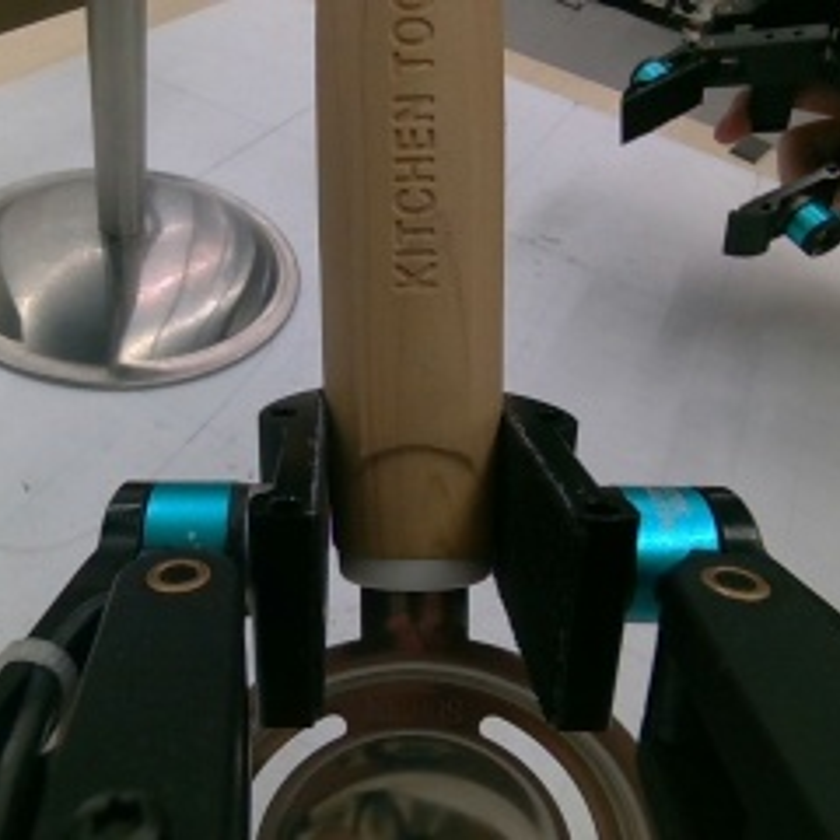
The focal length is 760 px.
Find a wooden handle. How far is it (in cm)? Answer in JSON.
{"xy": [411, 120], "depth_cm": 8.7}
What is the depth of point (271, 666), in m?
0.071
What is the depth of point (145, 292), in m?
0.300
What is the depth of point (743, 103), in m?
0.331
